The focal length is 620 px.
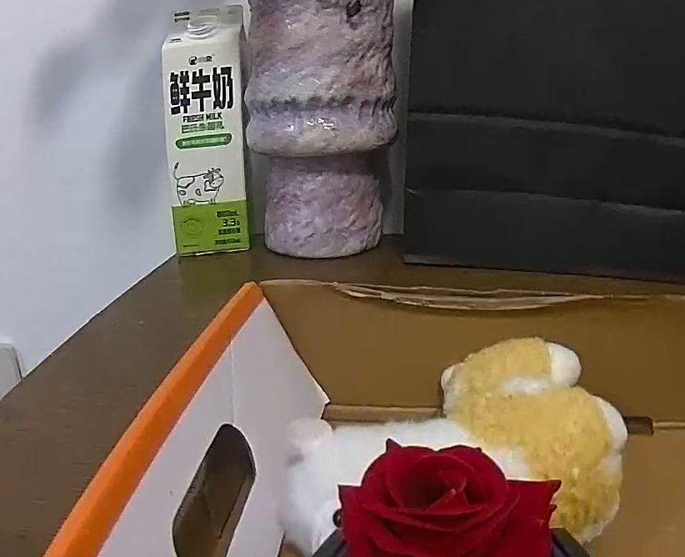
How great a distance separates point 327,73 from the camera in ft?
1.591

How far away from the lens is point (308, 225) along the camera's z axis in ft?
1.779

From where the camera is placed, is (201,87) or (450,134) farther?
(201,87)

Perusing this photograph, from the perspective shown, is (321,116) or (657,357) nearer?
(657,357)

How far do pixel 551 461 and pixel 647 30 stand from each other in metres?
0.395

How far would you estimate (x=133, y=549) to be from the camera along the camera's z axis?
0.468 ft

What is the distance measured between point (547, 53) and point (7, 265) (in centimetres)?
71.4

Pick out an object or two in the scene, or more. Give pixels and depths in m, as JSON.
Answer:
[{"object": "milk carton", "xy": [206, 132], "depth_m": 0.552}, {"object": "black paper bag", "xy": [562, 82], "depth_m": 0.459}, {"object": "open cardboard box", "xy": [142, 433], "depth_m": 0.169}]

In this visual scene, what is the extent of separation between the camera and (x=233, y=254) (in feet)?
1.907

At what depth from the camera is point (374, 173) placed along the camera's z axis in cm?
54.9

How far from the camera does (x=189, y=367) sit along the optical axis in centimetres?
20.5

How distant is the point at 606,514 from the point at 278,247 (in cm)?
41.8

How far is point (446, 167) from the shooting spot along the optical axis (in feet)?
1.642

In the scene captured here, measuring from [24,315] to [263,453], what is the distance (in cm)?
70.8

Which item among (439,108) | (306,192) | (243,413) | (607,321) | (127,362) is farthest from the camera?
(306,192)

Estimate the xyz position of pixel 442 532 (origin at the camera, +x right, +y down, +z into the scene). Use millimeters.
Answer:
(20, 51, 118)

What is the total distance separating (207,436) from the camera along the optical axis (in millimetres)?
197

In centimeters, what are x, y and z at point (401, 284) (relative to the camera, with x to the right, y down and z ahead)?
(4.6, 0.5, 49.0)
